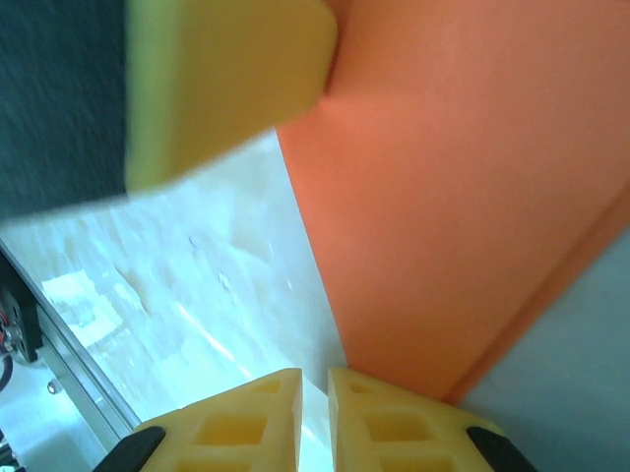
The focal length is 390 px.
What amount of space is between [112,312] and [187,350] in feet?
0.19

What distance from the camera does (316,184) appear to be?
78 millimetres

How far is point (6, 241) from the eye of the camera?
258mm

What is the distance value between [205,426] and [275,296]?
0.04 metres

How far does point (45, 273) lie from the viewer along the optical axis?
8.64 inches

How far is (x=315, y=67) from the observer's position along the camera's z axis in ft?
0.20

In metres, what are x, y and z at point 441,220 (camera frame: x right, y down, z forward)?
(0.021, -0.003, 0.064)

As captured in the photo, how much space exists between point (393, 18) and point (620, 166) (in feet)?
0.12

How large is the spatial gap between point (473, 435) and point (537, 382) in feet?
0.04

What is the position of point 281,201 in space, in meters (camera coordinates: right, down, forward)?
(-0.008, -0.009, 0.086)

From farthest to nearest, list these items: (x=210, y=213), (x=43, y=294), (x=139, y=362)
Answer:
(x=43, y=294) → (x=139, y=362) → (x=210, y=213)

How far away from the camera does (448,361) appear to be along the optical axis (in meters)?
0.07

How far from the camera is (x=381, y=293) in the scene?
76 millimetres

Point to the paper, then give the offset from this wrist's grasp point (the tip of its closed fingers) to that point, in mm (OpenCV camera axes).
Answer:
[464,177], offset (22, -45, -34)

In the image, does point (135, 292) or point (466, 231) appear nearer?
point (466, 231)

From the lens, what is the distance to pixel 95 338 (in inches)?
7.68

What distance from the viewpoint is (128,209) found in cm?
13.4
